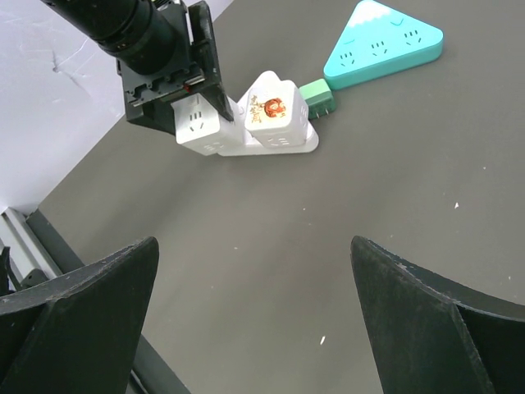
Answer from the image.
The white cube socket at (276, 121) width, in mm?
Around 71 mm

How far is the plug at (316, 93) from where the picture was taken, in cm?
Around 43.1 cm

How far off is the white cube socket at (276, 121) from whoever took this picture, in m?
Around 0.344 m

